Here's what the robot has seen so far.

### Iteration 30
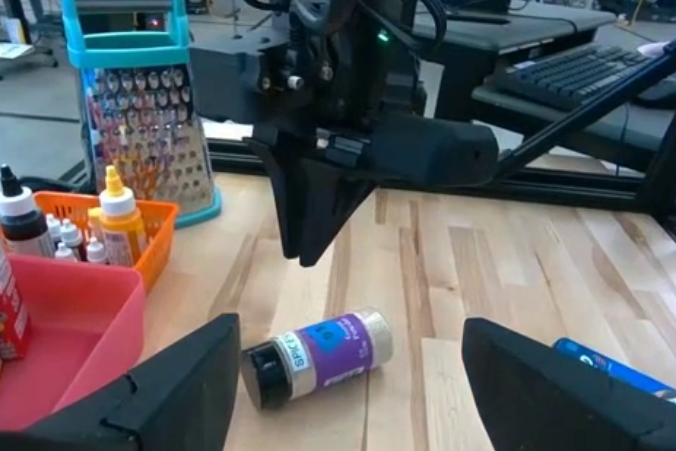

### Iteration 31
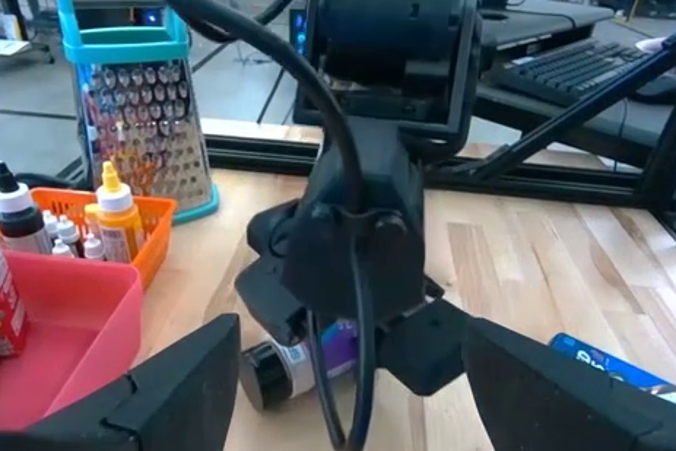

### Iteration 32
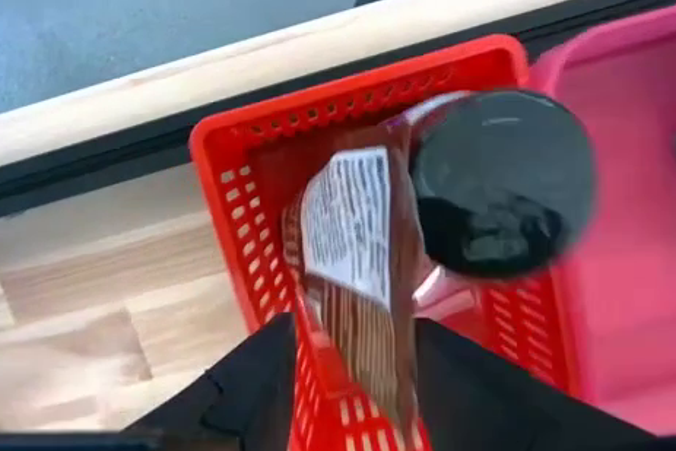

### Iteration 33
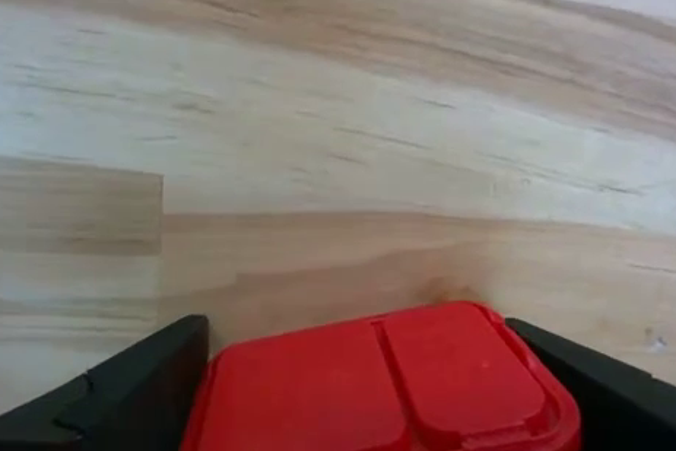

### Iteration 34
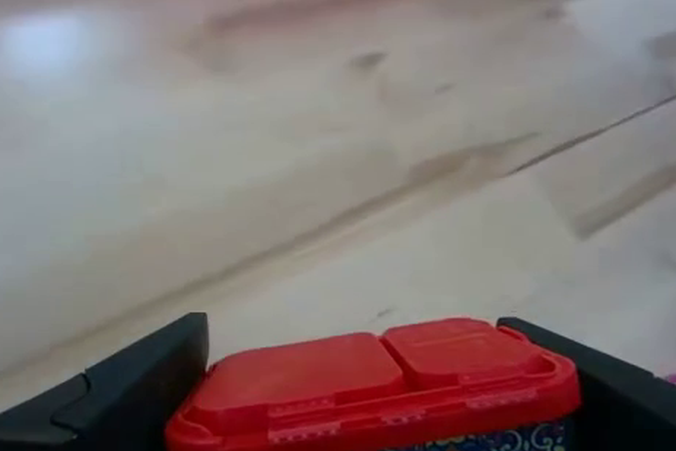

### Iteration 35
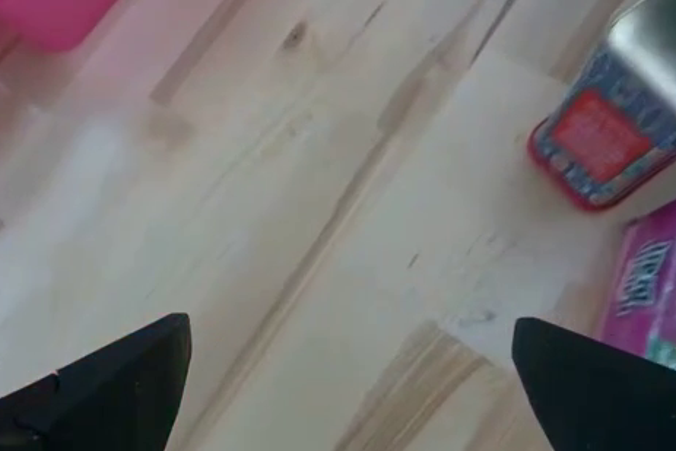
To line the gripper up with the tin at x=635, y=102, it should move nine centimetres right and five centimetres up.
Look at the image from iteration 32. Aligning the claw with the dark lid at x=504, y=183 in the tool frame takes three centimetres right and three centimetres up.
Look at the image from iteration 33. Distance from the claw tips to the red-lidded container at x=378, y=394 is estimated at three centimetres.
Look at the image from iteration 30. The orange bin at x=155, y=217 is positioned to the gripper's left.
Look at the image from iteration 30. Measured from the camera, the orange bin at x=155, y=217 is forty-eight centimetres away.
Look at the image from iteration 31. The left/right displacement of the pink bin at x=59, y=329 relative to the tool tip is twenty-two centimetres left.
